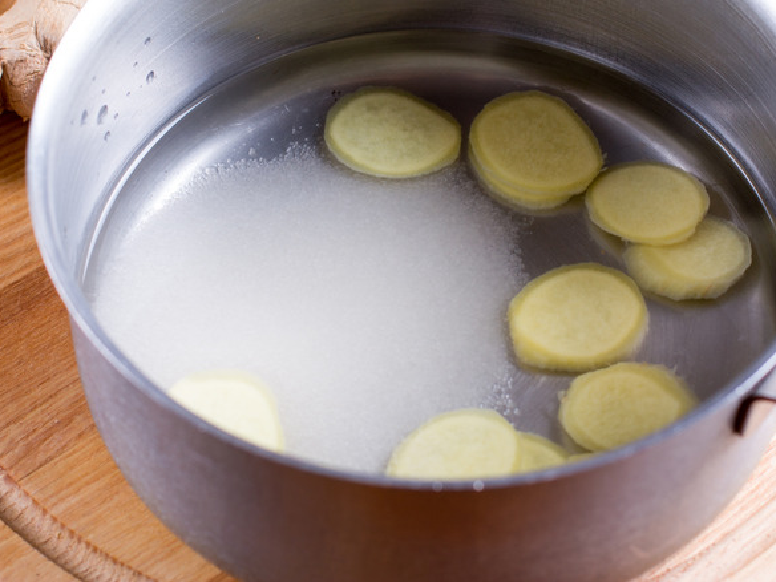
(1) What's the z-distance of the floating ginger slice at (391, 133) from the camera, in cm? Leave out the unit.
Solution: 33.5
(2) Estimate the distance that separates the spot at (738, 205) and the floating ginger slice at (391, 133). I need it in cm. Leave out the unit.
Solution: 7.5
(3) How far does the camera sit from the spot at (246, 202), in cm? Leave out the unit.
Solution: 32.5
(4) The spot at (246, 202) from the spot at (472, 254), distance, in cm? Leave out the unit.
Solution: 4.9
